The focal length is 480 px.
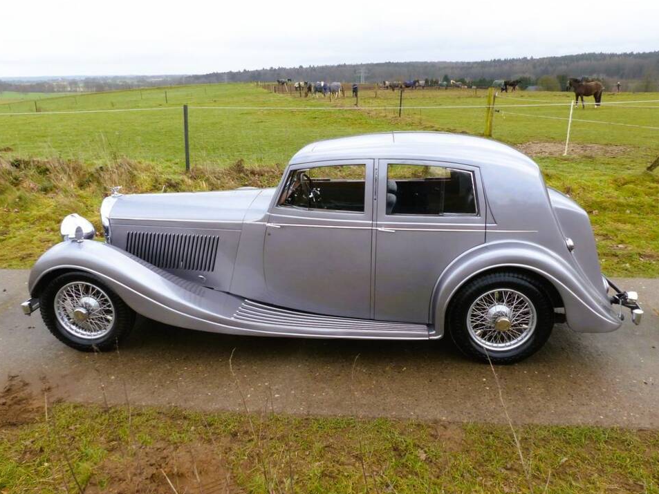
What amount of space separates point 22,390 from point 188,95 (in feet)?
203

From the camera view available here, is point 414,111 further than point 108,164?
Yes

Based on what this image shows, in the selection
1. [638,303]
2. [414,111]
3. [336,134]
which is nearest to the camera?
[638,303]

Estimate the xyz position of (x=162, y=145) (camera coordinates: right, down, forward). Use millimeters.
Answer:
(-6064, -3685, 17399)

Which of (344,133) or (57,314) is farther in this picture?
(344,133)

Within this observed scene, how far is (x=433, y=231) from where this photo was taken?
3.68m

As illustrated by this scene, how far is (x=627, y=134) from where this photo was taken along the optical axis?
18504 millimetres

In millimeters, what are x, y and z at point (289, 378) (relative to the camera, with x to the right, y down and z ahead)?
(-310, 1022, 3715)

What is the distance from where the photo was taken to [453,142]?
399 centimetres

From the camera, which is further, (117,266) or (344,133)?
(344,133)

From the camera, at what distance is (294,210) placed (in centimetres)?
391

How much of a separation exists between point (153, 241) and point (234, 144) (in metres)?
13.2

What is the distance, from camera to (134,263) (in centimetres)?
395

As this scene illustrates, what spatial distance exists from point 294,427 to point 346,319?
106 centimetres

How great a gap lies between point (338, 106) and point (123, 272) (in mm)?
32008

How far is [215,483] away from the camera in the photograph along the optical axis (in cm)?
271

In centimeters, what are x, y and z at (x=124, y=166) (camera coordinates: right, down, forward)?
(-414, -163, 967)

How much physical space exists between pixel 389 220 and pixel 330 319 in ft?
3.12

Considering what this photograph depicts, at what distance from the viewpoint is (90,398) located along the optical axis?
137 inches

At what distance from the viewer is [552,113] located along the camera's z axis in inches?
1087

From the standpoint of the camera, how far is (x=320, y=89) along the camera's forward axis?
49.7 m

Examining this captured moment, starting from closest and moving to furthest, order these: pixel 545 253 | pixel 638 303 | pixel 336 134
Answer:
pixel 545 253, pixel 638 303, pixel 336 134

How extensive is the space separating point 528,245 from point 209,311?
2.53 meters
